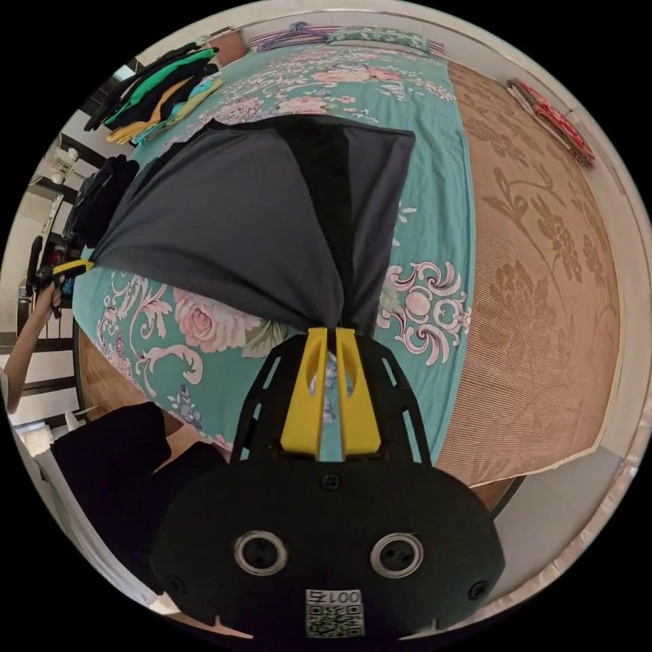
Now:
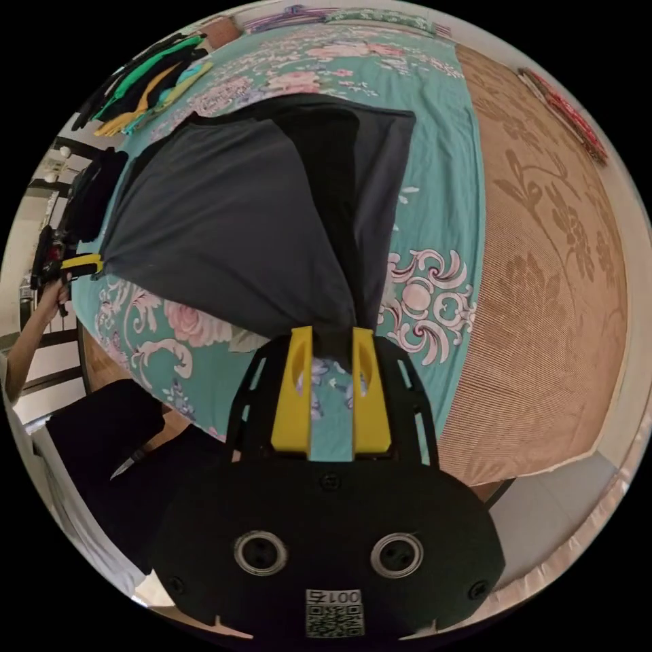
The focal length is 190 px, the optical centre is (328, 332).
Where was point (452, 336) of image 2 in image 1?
[451, 338]
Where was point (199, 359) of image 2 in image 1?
[210, 365]
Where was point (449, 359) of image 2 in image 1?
[450, 359]
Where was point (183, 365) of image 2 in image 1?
[193, 371]
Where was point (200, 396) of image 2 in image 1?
[208, 402]
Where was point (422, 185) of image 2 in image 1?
[419, 205]
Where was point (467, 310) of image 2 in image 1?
[463, 314]
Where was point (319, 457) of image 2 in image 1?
[327, 458]
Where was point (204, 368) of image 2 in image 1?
[215, 373]
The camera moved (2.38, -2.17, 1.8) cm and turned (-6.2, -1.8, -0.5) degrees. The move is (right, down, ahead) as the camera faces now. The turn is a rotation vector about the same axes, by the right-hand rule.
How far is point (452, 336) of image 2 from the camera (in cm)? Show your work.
Same point in image 1: (451, 338)
Lens distortion: too large to triangulate
Depth ≈ 22.3 cm
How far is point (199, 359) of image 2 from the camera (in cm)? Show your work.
Same point in image 1: (210, 365)
Lens distortion: too large to triangulate
Depth ≈ 25.9 cm
